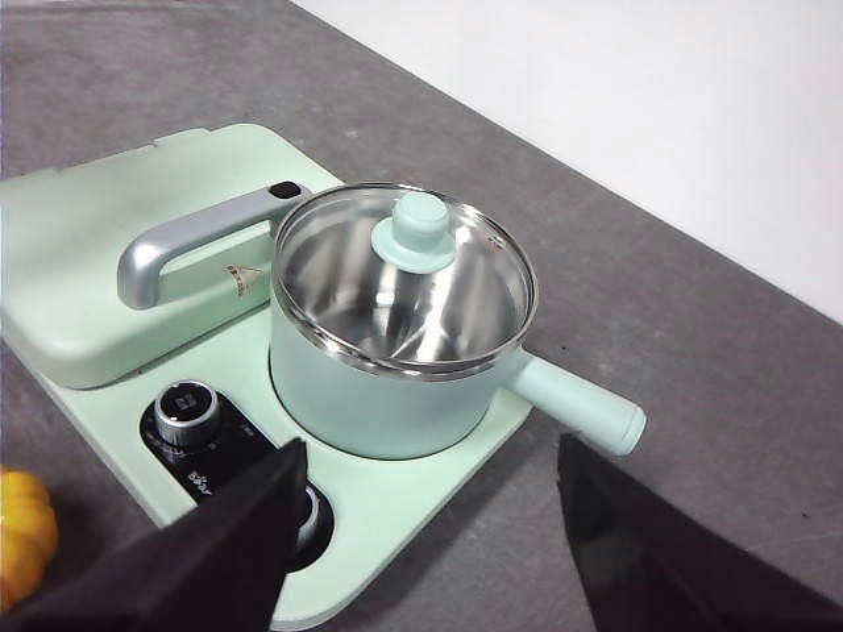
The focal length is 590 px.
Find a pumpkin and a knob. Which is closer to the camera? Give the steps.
Pumpkin: at (28, 519), depth ≈ 30.0 cm
Knob: at (186, 404), depth ≈ 33.3 cm
Compare the depths: 30.0 < 33.3
Closer: pumpkin
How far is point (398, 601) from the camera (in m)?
0.357
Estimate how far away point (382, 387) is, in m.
0.306
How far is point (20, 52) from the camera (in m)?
0.692
